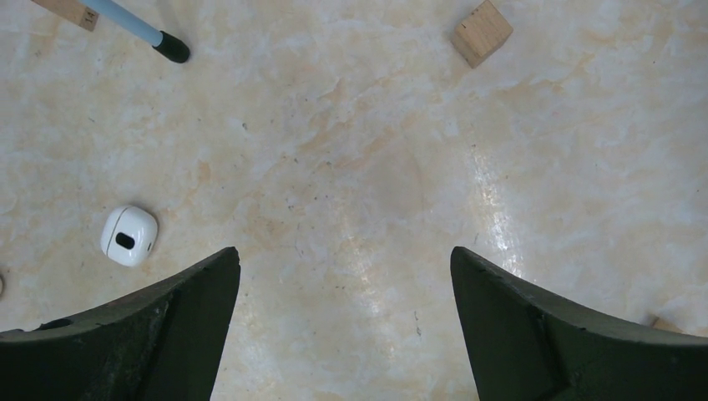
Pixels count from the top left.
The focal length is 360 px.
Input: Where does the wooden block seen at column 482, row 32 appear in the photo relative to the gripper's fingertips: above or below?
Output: Above
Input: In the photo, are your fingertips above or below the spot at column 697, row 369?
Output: Above
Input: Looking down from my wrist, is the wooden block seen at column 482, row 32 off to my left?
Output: No
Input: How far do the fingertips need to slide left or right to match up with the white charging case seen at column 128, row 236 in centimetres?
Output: left by 20.0
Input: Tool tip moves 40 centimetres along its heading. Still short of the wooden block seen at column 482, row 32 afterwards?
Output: No
